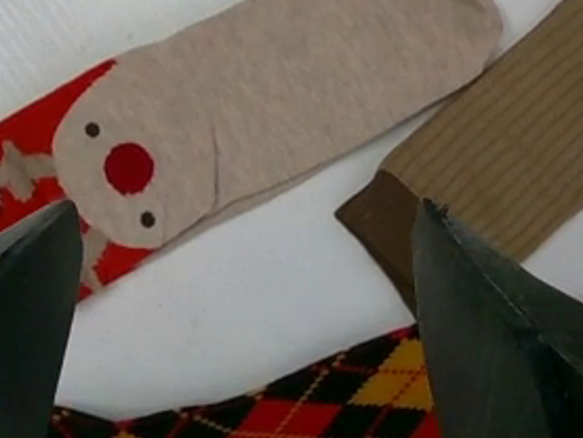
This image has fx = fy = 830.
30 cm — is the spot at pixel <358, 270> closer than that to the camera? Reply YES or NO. NO
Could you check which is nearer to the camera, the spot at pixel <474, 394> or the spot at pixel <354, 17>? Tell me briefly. It looks like the spot at pixel <474, 394> is nearer.
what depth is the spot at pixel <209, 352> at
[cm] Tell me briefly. Roughly 37.4 cm.
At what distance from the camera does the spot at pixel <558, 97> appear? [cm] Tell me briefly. Roughly 37.0 cm.
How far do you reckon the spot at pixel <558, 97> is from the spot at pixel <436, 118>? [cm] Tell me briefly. Roughly 5.7 cm in a straight line.
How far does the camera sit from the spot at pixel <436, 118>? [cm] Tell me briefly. I'd say 36.5 cm.
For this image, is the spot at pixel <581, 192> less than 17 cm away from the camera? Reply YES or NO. NO
